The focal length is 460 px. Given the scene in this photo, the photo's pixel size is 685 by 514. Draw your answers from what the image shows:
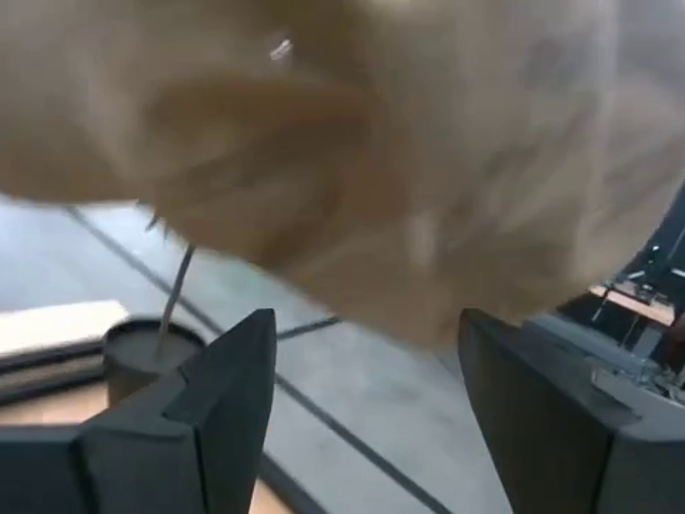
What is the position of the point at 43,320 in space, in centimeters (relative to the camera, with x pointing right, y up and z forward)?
(-42.9, -9.1, 63.7)

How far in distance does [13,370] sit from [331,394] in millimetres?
1760

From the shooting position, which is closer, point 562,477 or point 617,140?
point 562,477

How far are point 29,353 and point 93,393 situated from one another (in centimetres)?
9.7

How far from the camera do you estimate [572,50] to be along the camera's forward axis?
0.10 meters

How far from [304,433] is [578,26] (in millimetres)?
1941

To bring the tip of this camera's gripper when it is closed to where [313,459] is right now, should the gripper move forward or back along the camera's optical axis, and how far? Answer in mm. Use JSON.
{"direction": "forward", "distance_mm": 1645}

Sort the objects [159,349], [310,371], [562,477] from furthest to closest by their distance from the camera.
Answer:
[310,371]
[159,349]
[562,477]

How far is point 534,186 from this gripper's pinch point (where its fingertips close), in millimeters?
56

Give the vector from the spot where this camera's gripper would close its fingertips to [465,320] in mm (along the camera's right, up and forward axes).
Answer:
(22, 4, -8)

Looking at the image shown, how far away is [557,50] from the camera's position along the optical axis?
10.3 centimetres

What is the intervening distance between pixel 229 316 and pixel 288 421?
860mm

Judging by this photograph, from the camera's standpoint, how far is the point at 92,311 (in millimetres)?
699

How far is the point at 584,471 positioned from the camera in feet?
0.21

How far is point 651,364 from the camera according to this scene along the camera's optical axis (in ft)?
8.60

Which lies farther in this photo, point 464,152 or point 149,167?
point 149,167

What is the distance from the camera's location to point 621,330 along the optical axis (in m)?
2.57

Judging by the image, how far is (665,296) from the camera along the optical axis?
2.73 meters

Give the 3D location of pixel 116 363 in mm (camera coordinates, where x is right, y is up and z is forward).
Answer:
(-247, -116, 490)

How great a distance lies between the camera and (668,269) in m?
2.76

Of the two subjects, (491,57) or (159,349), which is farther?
(159,349)

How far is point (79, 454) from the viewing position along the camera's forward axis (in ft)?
0.12

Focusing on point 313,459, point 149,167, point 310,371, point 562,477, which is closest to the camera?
point 562,477

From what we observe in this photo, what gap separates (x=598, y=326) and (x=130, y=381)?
2.68m

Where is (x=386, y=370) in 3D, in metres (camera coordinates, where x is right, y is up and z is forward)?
(0.236, -0.626, 2.582)

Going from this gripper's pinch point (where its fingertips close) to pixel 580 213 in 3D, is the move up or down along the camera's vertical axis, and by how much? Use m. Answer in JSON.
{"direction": "up", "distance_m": 0.029}

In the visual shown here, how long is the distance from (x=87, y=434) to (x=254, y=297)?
9.584 ft
